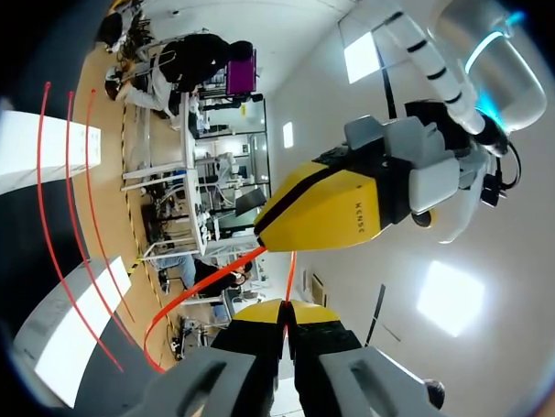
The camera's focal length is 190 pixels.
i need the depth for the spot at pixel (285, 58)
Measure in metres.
2.96
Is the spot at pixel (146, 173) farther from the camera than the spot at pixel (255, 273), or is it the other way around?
spot at pixel (255, 273)
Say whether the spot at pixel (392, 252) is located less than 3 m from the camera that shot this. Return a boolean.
True
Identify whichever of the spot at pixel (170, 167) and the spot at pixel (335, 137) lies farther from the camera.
spot at pixel (335, 137)
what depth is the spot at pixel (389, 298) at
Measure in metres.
1.82
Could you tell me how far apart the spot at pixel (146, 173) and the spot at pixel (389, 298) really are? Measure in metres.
2.92
